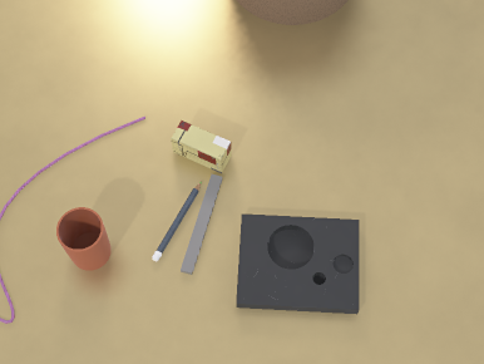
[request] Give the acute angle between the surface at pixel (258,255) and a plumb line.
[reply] About 90°
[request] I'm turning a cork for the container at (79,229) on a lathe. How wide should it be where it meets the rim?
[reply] About 40 millimetres
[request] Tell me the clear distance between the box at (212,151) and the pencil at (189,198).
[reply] About 18 millimetres
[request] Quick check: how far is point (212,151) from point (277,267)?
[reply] About 134 millimetres
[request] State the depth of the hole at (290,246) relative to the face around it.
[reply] About 13 millimetres
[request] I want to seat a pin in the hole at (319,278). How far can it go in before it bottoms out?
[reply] About 11 millimetres
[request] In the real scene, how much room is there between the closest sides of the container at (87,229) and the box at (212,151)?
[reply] About 112 millimetres
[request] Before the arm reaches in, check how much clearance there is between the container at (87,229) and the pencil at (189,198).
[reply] About 42 millimetres
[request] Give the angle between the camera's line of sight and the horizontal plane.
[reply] About 66°
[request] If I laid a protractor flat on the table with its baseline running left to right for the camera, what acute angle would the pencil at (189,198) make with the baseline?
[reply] About 62°
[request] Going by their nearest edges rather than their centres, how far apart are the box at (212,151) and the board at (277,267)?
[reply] About 54 millimetres
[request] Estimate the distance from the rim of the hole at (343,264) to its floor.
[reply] About 5 millimetres
